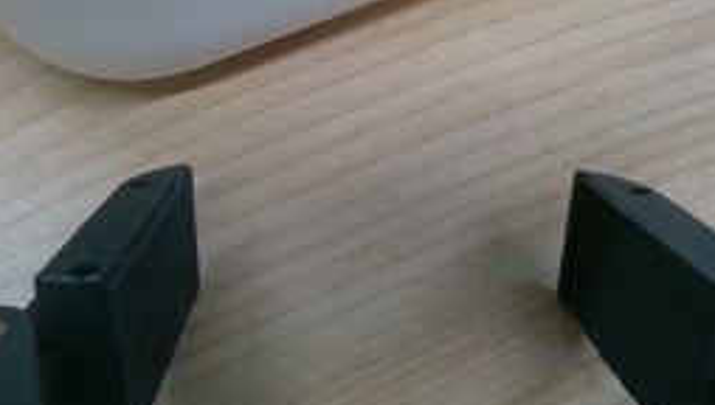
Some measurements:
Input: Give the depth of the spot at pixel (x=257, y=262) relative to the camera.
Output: The spot at pixel (x=257, y=262) sits about 11.0 cm away.
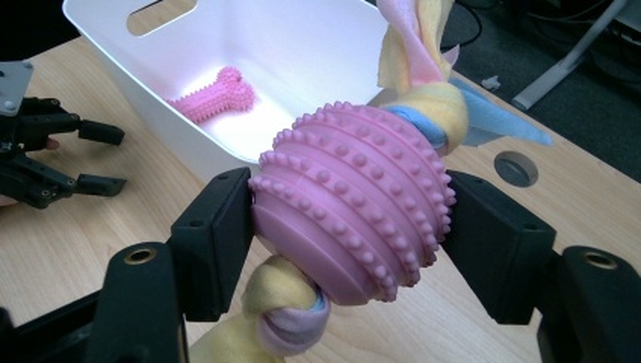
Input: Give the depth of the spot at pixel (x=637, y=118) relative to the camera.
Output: The spot at pixel (x=637, y=118) sits about 132.9 cm away.
